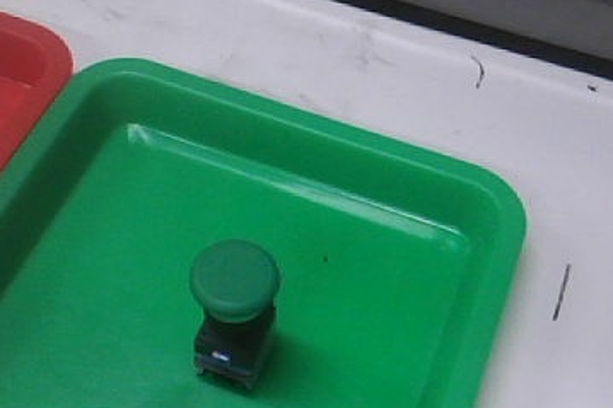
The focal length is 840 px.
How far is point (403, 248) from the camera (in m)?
0.455
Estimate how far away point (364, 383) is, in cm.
41.2
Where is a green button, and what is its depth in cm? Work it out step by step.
Location: (234, 275)
Endpoints: (196, 299), (274, 261)
Apparent size = √((274 − 196)² + (299 − 261)²) = 87 px
Physical size ≈ 3.7 cm
Distance from the camera = focal length × physical size ÷ apparent size = 840 × 3.7 ÷ 87 = 35.7 cm
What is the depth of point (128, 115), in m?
0.478
